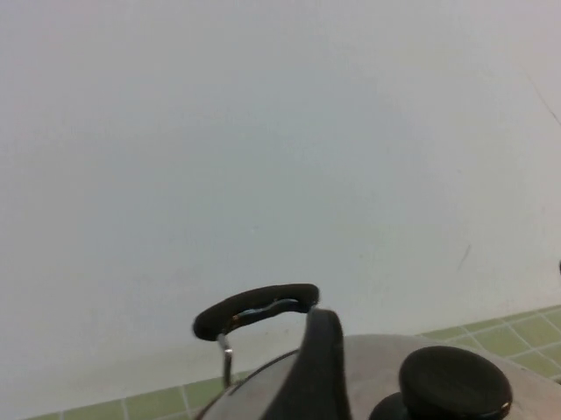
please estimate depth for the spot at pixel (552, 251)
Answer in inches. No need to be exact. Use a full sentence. In camera coordinates, the spot at pixel (552, 251) has a depth of 23 inches.
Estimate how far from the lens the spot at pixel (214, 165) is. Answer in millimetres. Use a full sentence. The spot at pixel (214, 165) appears at a camera distance of 420 millimetres.
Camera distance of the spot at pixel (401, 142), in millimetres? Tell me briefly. The depth of the spot at pixel (401, 142) is 472 millimetres.
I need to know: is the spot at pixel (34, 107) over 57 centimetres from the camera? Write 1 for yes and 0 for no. 0
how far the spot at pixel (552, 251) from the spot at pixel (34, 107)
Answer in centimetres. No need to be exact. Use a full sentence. The vector from the spot at pixel (552, 251) to the spot at pixel (34, 107) has a length of 54 centimetres.
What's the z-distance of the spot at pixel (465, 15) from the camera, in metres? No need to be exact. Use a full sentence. Looking through the camera, the spot at pixel (465, 15) is about 0.44 metres away.
